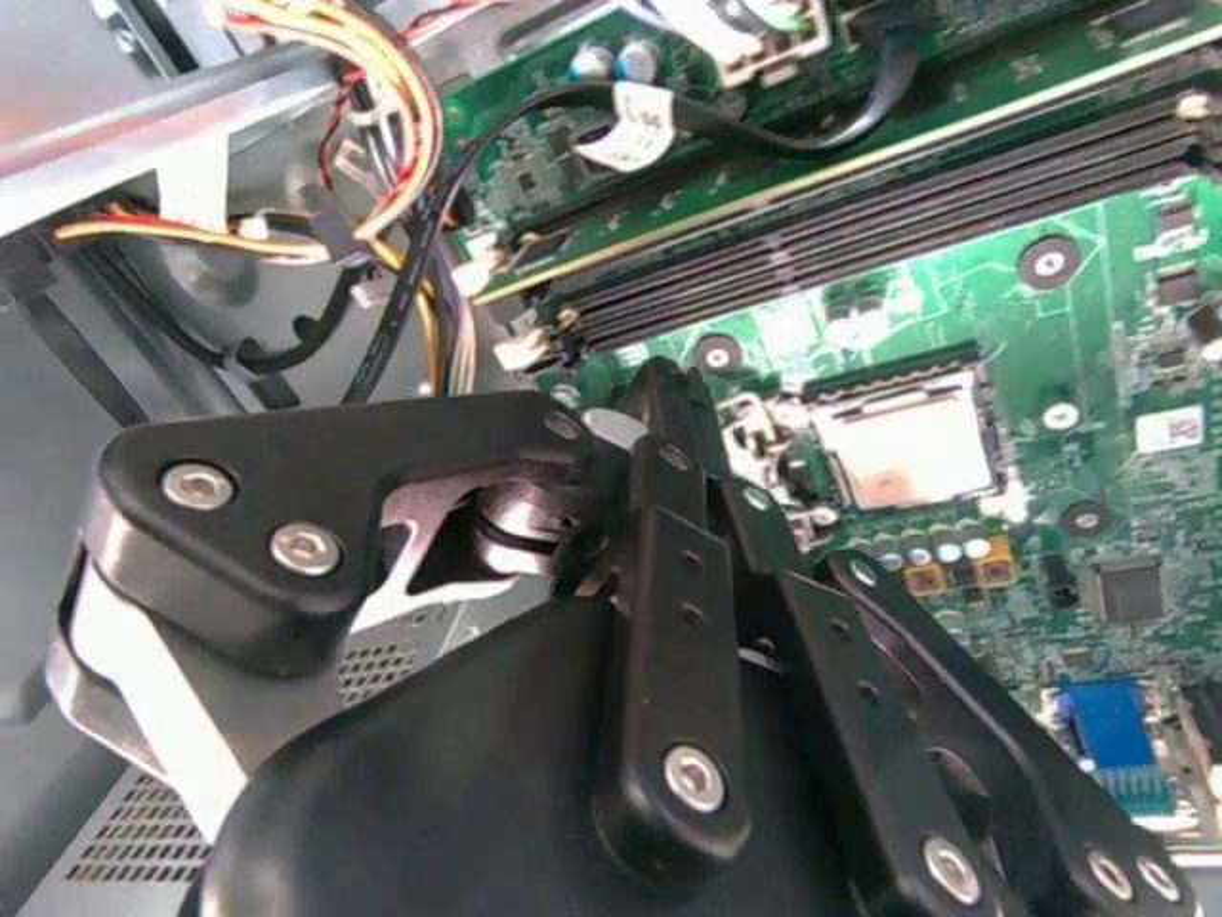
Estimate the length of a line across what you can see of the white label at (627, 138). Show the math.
Real size ≈ 1.8 cm
Edge pixels: (610, 166), (659, 88)
Size in pixels = √((659 − 610)² + (166 − 88)²) = 92 px
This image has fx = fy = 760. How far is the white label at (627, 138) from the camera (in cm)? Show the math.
Distance from the camera = focal length × real size / size in pixels = 760 × 1.8 / 92 = 14.9 cm
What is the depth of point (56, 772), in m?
0.182
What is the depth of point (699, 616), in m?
0.084
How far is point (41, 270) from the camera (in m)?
0.151
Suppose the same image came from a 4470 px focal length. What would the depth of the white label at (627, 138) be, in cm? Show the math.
Distance from the camera = focal length × real size / size in pixels = 4470 × 1.8 / 92 = 87.5 cm
